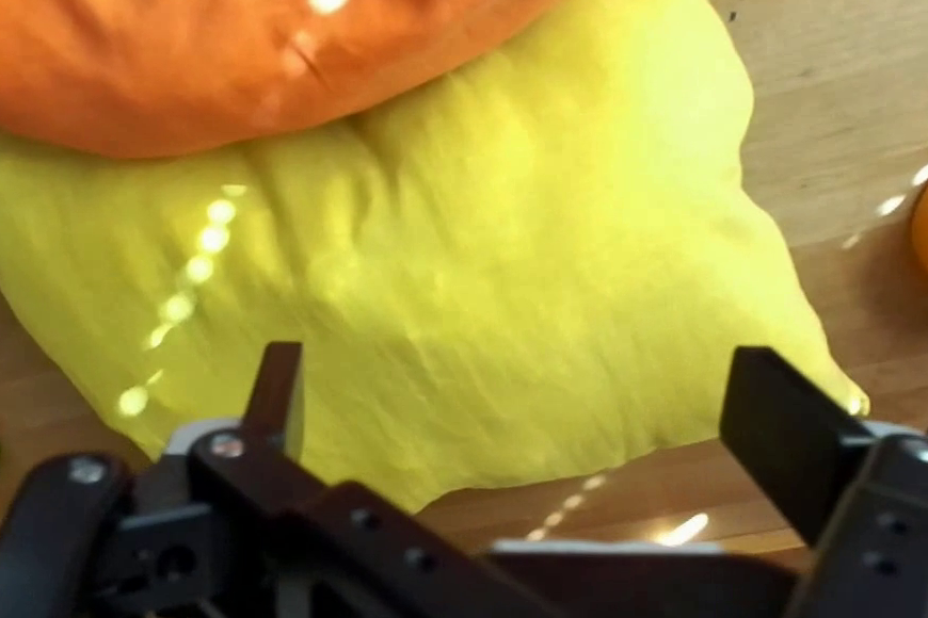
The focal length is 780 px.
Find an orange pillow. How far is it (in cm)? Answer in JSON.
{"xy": [137, 28], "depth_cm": 29.7}
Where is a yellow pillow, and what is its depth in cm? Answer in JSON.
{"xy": [501, 239], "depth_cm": 32.8}
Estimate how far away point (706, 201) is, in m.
0.322
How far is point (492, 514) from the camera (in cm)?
65.4
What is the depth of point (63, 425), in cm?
64.4
